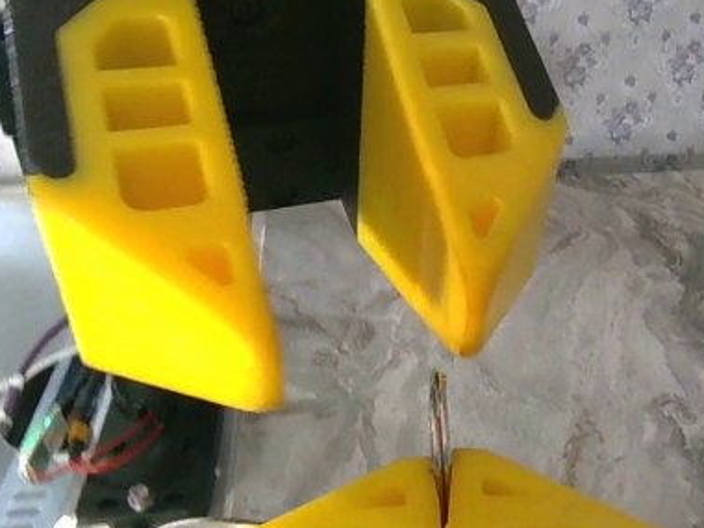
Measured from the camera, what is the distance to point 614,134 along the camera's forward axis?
2.434 feet

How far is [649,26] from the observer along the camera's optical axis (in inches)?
26.52

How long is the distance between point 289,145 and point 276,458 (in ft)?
1.04

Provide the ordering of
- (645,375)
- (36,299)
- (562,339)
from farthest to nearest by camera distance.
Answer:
1. (36,299)
2. (562,339)
3. (645,375)

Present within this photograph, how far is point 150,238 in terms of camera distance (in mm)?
91

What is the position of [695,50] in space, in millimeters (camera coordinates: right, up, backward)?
(349, 216, -689)

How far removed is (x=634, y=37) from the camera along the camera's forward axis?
68.0 cm

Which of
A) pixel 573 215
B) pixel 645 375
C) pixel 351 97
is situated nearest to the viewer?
pixel 351 97

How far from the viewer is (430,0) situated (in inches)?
4.79

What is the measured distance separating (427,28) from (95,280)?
0.226ft

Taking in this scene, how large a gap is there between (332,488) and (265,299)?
0.35 m

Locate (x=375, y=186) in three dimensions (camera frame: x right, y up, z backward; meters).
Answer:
(0.005, 0.015, -0.137)

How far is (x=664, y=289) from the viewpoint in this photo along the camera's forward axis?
54.8cm

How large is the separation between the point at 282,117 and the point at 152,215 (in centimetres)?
7.1

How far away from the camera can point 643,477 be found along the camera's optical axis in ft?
1.34

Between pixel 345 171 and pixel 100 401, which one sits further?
pixel 100 401

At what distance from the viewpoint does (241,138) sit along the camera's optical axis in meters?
0.16

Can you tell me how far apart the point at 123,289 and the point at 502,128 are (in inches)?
2.35

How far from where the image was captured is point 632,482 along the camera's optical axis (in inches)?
16.02

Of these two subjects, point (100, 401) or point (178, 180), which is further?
point (100, 401)

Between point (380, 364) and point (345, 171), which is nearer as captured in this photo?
point (345, 171)

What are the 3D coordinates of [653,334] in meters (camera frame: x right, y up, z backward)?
(0.218, -0.051, -0.507)

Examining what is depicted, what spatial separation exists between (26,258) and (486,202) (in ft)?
1.95
